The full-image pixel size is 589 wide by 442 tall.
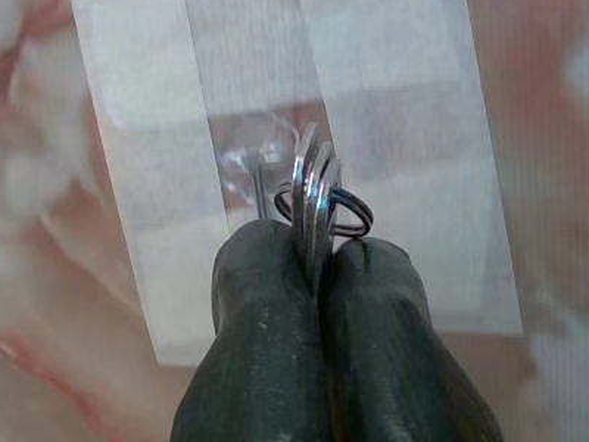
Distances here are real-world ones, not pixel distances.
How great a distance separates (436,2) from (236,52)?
0.048m

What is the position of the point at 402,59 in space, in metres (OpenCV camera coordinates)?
(0.023, -0.035, 0.131)

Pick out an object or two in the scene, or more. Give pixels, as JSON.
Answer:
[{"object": "keys", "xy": [312, 192]}, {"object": "clear hook", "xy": [265, 164]}]

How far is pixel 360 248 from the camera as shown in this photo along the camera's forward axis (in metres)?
0.106

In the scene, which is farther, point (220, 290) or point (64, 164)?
point (64, 164)

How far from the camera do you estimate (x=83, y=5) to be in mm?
155

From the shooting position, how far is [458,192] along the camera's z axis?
0.135 m

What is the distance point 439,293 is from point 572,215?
3.4 cm

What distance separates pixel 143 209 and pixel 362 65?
73mm

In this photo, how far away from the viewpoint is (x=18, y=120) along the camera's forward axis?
6.83 inches

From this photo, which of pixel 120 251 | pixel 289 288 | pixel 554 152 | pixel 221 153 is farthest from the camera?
pixel 120 251

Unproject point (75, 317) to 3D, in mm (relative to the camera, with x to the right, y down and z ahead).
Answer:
(-70, 31, 187)

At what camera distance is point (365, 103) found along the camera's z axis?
13.6 cm

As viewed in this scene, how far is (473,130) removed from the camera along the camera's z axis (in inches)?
5.12

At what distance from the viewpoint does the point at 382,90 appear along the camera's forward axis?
134mm

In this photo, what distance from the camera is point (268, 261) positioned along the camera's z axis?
0.295 ft

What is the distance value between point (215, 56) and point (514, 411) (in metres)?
0.113

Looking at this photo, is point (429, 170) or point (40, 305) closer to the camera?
point (429, 170)
